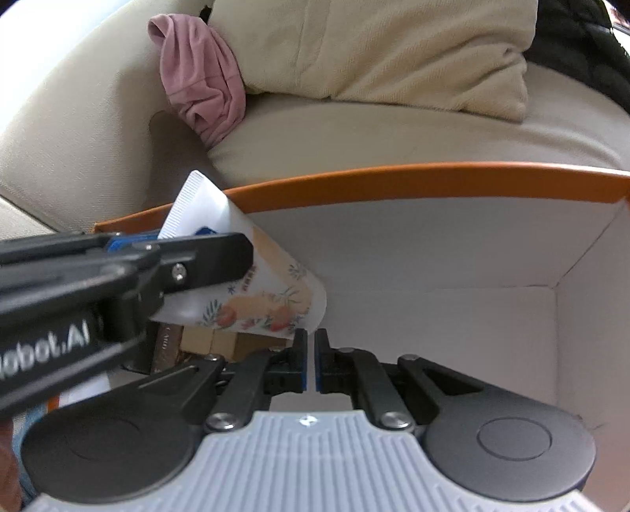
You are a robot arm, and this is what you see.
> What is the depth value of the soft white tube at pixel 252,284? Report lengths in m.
~0.123m
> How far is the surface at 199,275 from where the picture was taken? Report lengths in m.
~0.094m
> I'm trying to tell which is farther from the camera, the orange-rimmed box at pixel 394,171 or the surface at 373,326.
the surface at 373,326
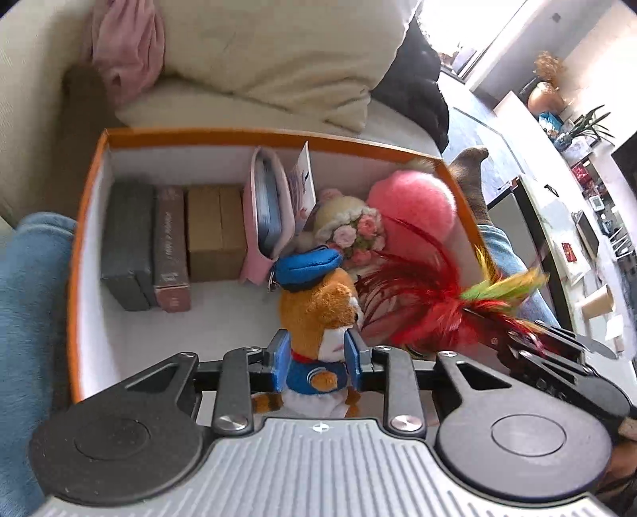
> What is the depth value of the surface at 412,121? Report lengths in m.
~0.500m
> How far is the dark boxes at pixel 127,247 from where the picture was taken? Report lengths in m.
~0.152m
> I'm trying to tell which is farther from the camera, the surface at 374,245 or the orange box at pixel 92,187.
the surface at 374,245
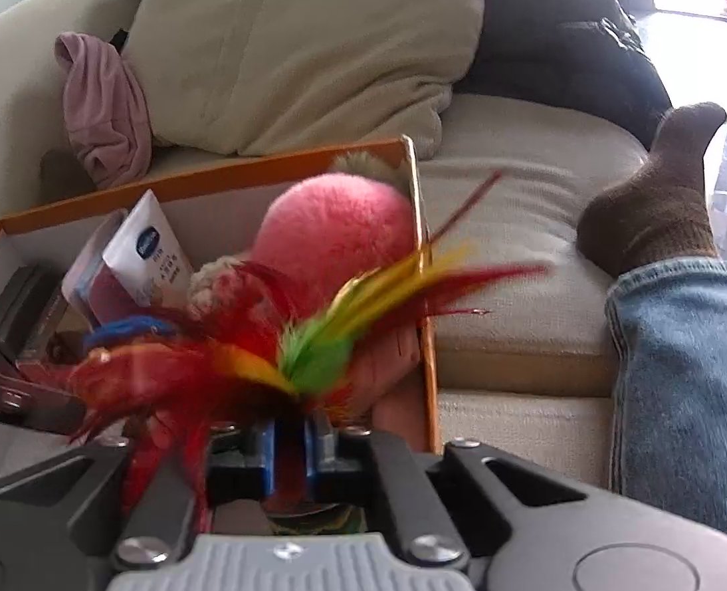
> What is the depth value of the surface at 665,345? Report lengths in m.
~0.214m
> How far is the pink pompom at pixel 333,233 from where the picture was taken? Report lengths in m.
~0.204m
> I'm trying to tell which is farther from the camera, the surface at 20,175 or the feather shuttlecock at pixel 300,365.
the surface at 20,175
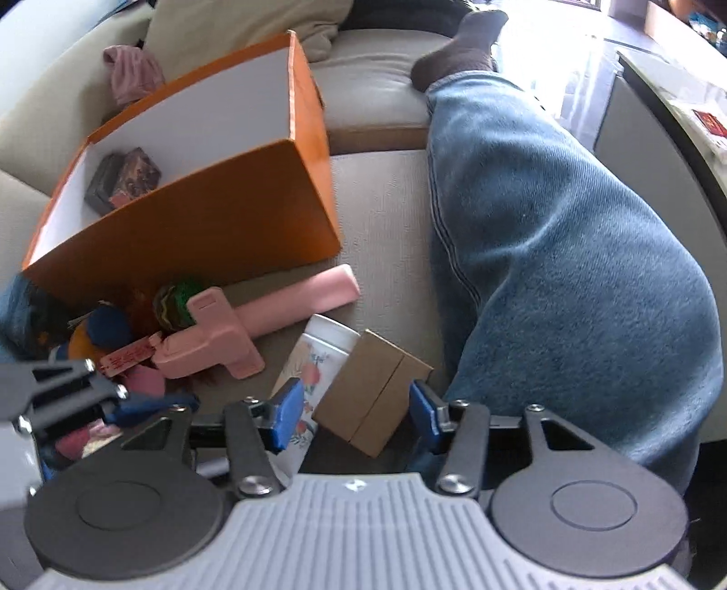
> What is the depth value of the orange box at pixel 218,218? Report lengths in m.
~0.208m
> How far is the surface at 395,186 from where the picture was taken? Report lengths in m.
~0.298m
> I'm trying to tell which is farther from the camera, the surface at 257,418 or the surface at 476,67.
the surface at 476,67
